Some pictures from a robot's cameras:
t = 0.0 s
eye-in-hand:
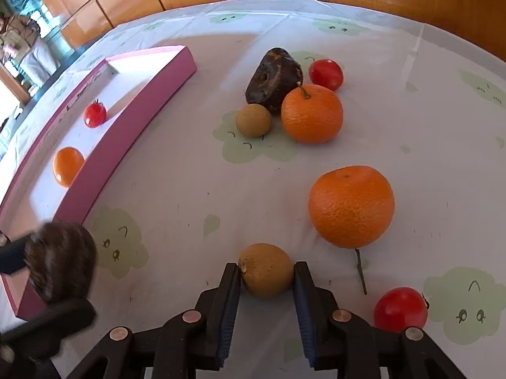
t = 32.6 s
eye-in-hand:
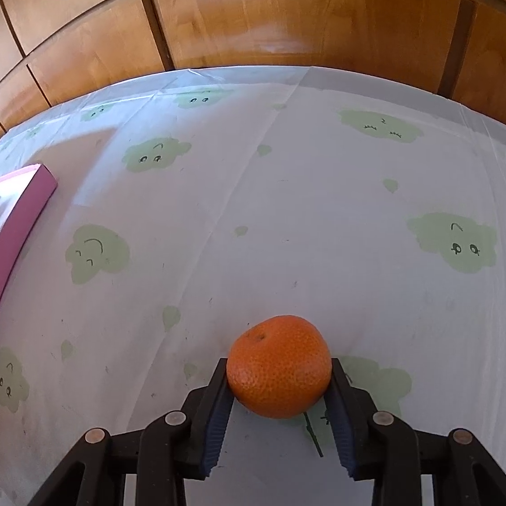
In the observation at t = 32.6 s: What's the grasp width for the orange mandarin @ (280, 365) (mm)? About 40 mm across.
